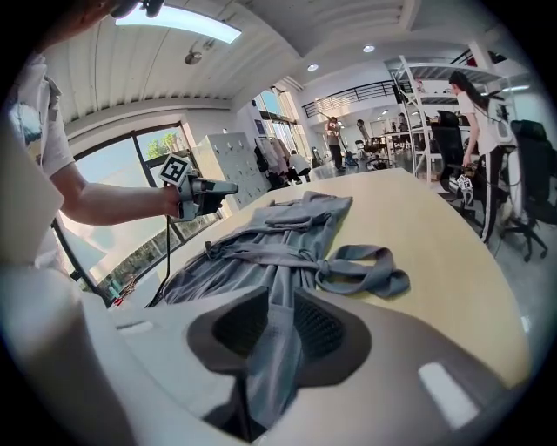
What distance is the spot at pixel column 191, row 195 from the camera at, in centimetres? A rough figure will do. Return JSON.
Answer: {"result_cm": 27}
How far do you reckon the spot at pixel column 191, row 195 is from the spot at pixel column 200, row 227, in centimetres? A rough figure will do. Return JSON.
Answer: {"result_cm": 250}
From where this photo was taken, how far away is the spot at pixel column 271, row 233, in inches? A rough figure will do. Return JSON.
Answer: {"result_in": 15}
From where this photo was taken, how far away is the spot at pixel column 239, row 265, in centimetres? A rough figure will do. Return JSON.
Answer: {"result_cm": 30}
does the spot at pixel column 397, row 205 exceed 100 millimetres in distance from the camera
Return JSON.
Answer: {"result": true}
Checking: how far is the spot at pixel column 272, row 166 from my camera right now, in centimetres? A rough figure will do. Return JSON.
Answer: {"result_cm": 319}
